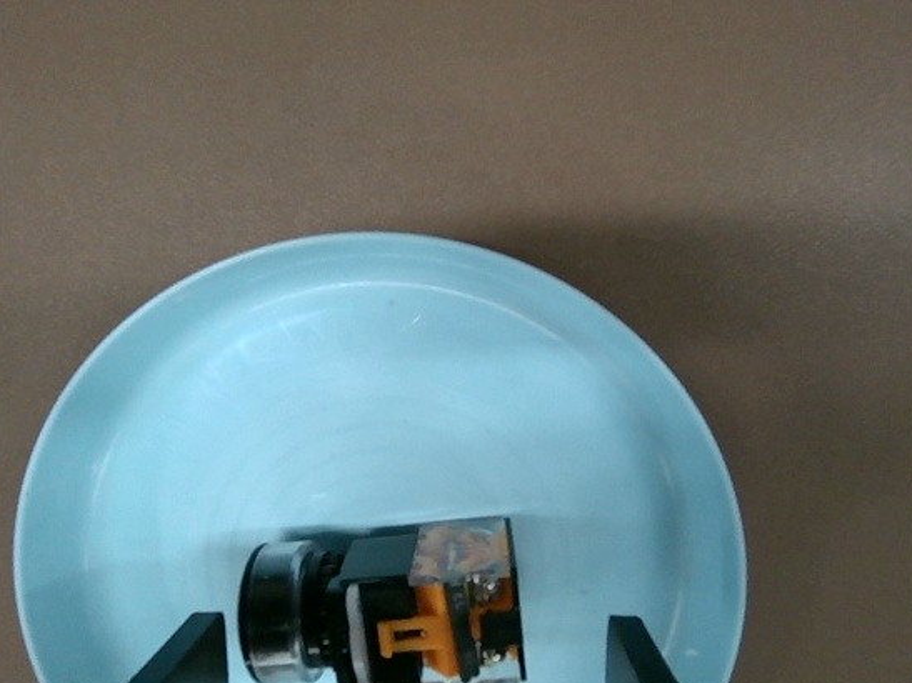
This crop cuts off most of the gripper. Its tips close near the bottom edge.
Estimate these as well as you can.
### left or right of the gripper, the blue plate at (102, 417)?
Left.

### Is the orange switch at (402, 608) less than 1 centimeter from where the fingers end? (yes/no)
No.

